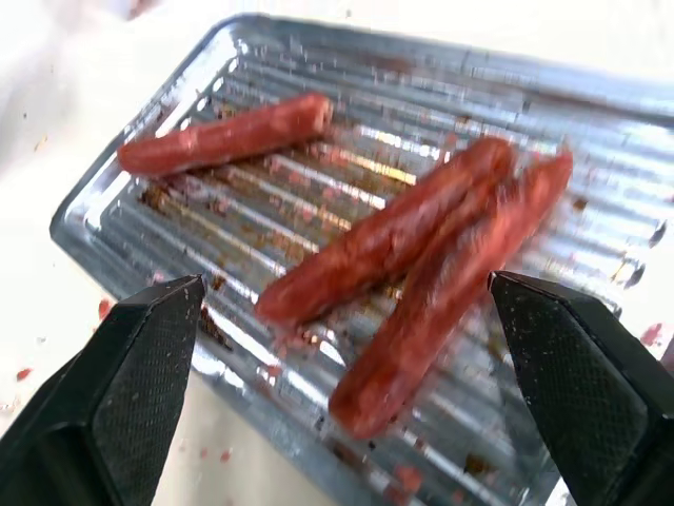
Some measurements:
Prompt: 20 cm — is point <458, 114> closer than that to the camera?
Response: Yes.

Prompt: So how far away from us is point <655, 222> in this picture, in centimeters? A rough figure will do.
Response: 12

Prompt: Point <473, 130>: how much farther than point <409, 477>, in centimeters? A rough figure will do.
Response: 4

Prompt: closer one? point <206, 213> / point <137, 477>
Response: point <137, 477>

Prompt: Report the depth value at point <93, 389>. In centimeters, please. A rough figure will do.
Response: 6

